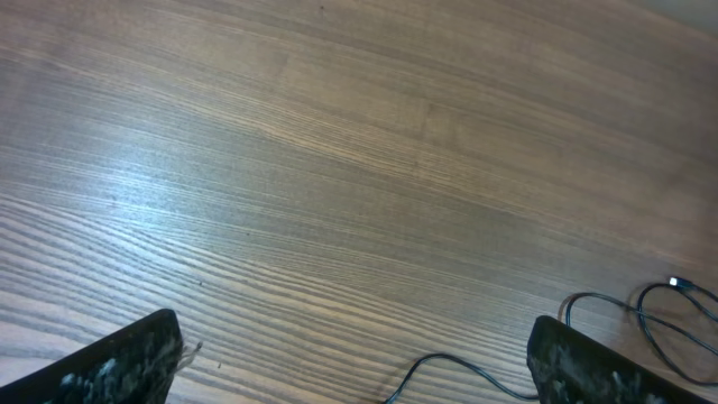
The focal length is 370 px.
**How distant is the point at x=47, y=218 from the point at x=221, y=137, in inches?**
About 6.2 in

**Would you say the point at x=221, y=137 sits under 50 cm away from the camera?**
Yep

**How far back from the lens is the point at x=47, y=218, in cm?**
About 30.1 cm

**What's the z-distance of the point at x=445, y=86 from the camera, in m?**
About 0.420 m

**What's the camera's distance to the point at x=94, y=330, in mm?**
About 285 mm

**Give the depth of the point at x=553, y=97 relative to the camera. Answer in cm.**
About 44.9 cm

